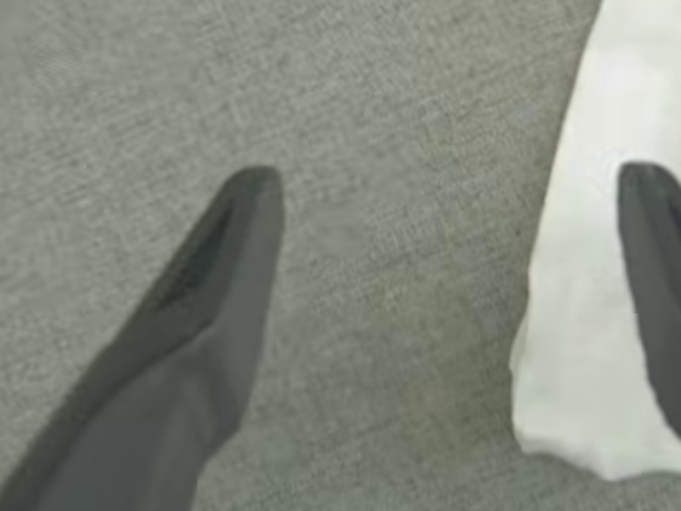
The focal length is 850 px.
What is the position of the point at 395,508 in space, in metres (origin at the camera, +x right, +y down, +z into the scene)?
(0.012, 0.051, 0.179)

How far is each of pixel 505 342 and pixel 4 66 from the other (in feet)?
0.402

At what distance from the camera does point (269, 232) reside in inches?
3.84

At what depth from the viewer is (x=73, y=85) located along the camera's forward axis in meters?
0.184

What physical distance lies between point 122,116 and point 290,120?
37 millimetres

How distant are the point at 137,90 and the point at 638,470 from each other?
128 millimetres

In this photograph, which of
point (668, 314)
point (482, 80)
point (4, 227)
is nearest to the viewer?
point (668, 314)

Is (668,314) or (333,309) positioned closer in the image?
(668,314)

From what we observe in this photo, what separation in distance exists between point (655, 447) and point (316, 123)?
0.305 feet

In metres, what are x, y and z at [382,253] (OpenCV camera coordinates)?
(0.009, -0.001, 0.174)

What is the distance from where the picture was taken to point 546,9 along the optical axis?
16.4 cm

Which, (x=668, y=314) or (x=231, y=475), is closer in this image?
(x=668, y=314)

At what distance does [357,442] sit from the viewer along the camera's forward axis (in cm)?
17.9

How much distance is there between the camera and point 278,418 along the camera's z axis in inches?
7.15

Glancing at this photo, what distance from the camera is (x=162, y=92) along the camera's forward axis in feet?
0.591

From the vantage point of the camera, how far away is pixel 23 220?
0.188 meters

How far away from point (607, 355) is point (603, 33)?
2.51 inches

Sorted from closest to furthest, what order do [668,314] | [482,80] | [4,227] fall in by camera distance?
[668,314]
[482,80]
[4,227]

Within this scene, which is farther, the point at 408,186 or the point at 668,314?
the point at 408,186

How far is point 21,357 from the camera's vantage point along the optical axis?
0.190 meters

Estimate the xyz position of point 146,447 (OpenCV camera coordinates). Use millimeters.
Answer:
(-16, 15, 73)

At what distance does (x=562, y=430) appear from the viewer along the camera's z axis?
17.0 centimetres

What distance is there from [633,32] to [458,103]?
3.7 cm
